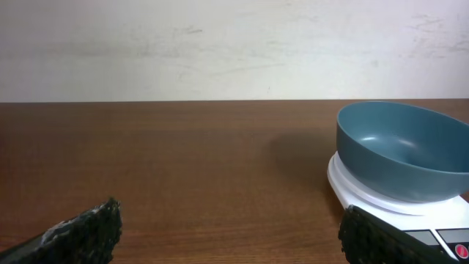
> Assuming grippers parked at each side edge of the image and the closer one picks things up, will the right gripper pick up the scale at pixel (434, 222)?
Yes
> If the camera pans steadily, which direction, right or left, keeps the bowl at pixel (403, 142) in view the longest?
Right
